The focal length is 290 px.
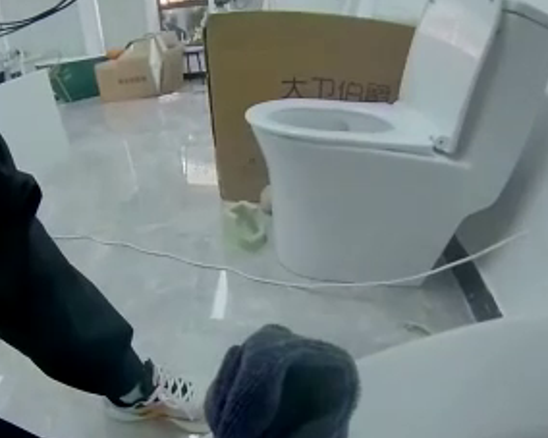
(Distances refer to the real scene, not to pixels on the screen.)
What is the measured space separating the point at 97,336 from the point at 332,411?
0.360 m

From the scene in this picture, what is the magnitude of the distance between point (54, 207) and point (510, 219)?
162.4 cm

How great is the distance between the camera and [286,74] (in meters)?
0.910

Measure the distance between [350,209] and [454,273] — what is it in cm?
49.7

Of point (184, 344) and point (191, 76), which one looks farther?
point (191, 76)

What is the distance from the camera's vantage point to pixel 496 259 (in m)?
0.681

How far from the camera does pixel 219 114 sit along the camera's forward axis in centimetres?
97.5

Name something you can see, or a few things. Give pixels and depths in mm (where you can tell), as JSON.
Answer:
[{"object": "seat", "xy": [539, 375]}, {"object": "cloth", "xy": [278, 394], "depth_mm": 77}]

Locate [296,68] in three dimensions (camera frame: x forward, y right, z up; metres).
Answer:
(0.899, 0.069, 0.463)

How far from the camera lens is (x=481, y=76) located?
0.491m

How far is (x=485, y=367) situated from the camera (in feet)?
0.424

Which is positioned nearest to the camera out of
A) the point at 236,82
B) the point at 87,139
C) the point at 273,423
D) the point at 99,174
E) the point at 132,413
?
the point at 273,423

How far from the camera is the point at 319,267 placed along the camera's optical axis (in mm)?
771

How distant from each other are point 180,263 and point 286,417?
81.2 cm

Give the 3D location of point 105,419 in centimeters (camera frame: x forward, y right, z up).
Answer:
(43.2, -34.7, -38.6)

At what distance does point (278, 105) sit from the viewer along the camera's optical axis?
0.794 m

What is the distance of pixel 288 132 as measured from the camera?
0.587 m

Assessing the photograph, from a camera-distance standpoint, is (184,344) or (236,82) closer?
(184,344)
